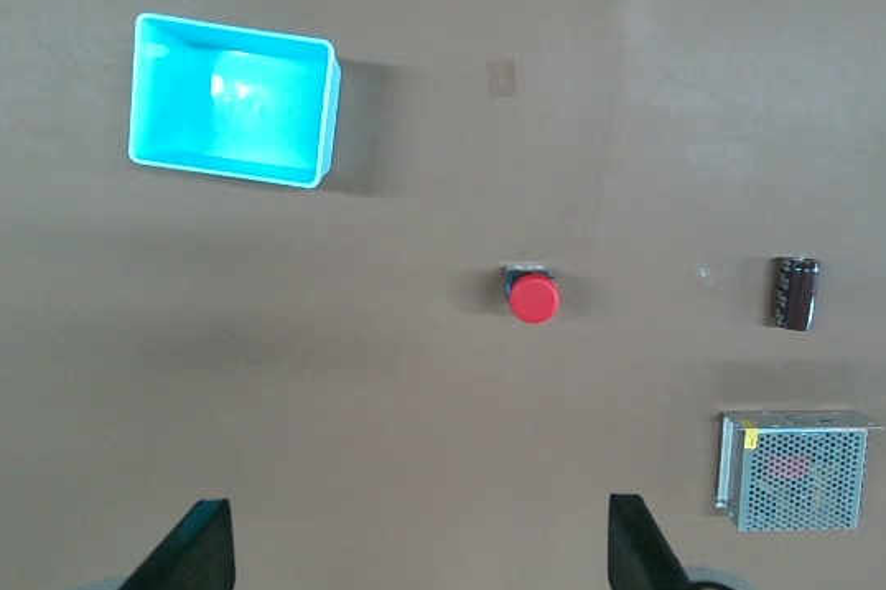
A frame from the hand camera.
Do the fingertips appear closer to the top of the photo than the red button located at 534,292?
No.
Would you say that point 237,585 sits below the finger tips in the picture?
Yes.
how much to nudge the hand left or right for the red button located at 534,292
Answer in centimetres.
Roughly 6.4 centimetres to the right for the red button located at 534,292.
